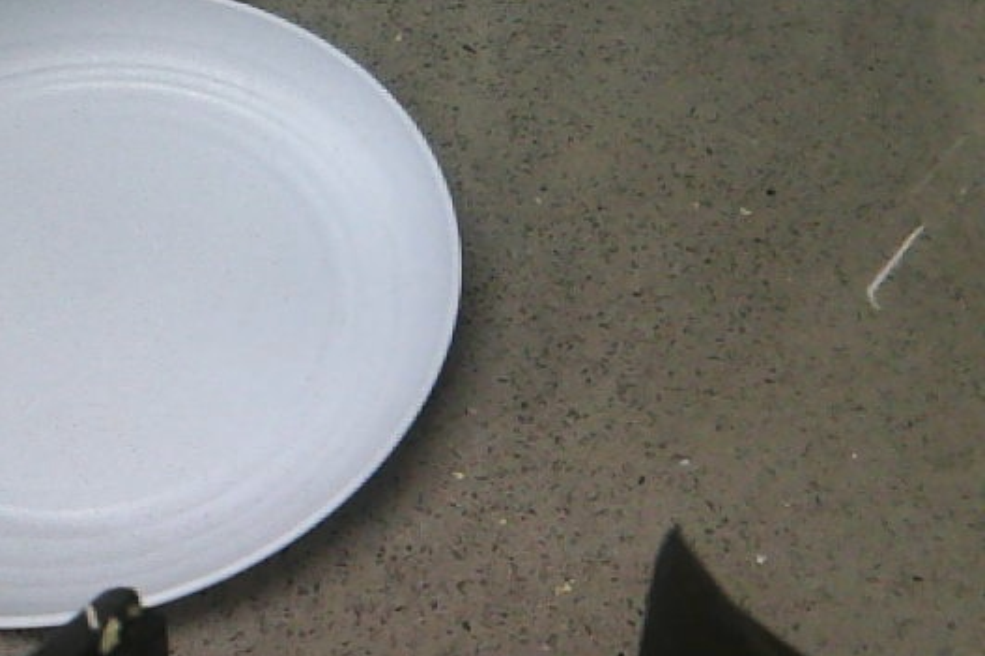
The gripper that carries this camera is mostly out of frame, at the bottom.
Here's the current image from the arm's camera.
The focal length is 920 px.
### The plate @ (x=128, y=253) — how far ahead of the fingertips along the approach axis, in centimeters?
20.0 cm

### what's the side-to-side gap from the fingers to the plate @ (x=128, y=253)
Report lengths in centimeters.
left by 8.7 cm

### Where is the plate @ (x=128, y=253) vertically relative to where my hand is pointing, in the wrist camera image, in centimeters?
up by 0.8 cm

